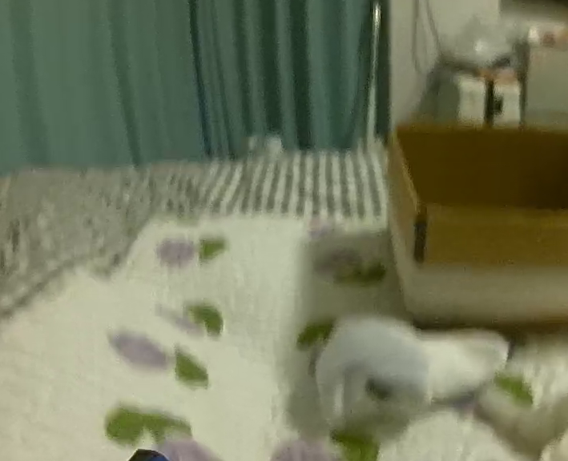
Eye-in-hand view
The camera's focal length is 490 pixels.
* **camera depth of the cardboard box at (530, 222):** 29.4 centimetres
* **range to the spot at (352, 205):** 57.4 centimetres
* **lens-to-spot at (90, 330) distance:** 29.6 centimetres
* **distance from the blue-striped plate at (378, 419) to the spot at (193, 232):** not in view
